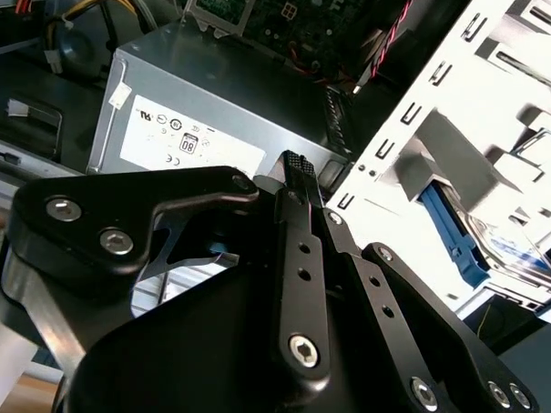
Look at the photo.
Depth of the white holder at (421, 120) from the viewer? 18 cm.
distance from the white holder at (421, 120) to the power supply at (211, 102)? 11 cm.
Please tell me the depth of point (40, 307) as seen from the camera. 7 cm.
Point (298, 49) farther than the power supply at (211, 102) by? 11 cm.
Relative to the camera, is the disk at (512, 247) farther off than point (163, 84)? (Y/N) Y.
Where along the depth axis is point (142, 175), counting from the camera? 10 cm.
What's nearer the camera in this picture, point (340, 173) or point (439, 110)? Point (340, 173).
Can you tell how far point (465, 75) is from the camera? 33 cm.
